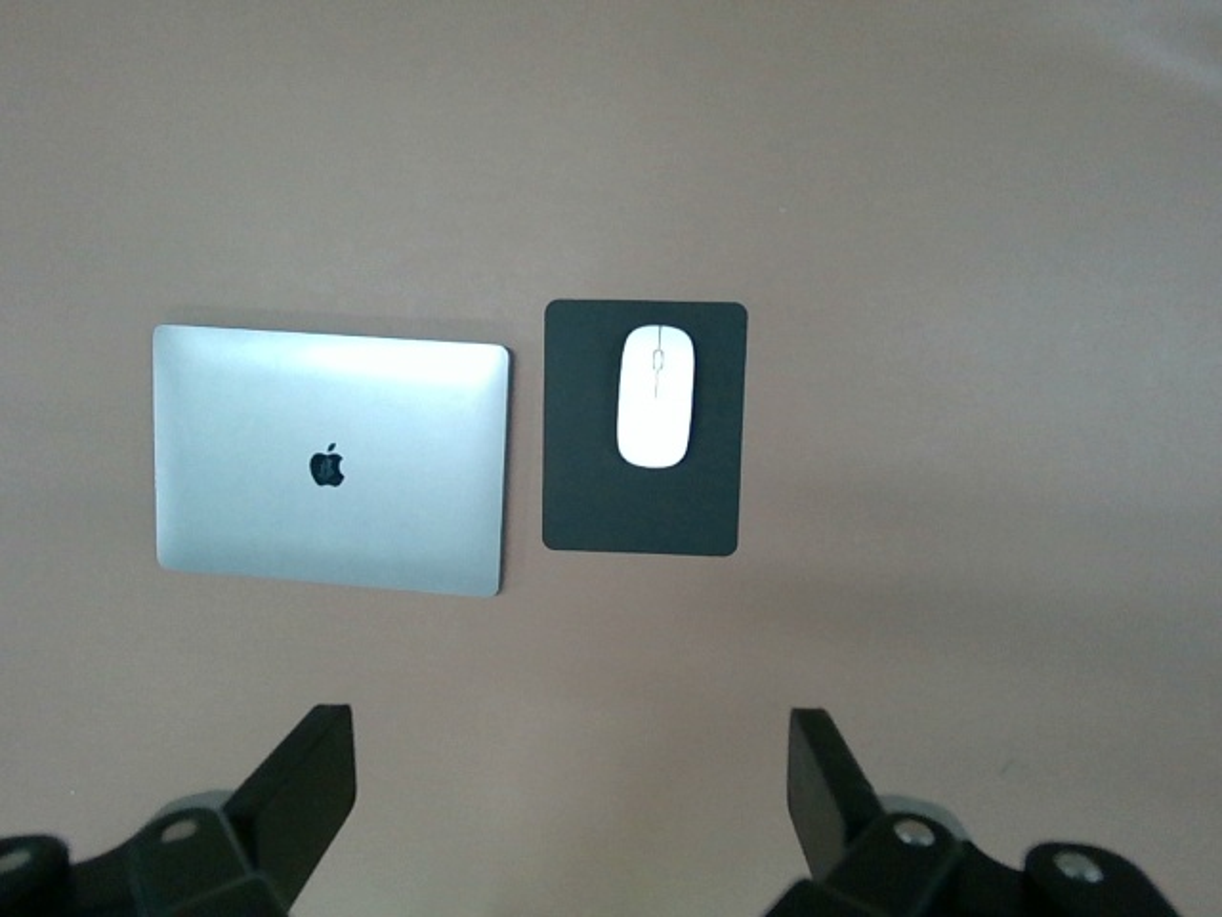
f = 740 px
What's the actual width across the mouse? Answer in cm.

6.0cm

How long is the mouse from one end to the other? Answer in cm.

11.6cm

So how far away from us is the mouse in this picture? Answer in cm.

60.1cm

